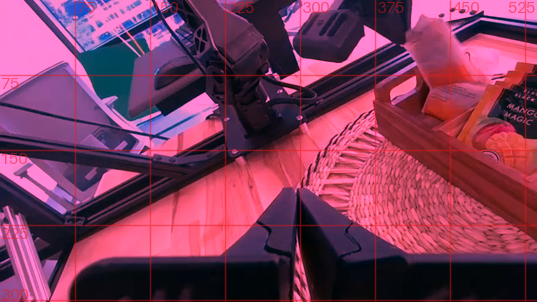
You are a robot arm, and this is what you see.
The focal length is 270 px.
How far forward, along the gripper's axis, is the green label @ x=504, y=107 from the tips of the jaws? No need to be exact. Still 122 millimeters.
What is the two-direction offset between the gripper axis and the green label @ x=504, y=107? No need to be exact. Jog 175 millimeters right and 12 millimeters up.
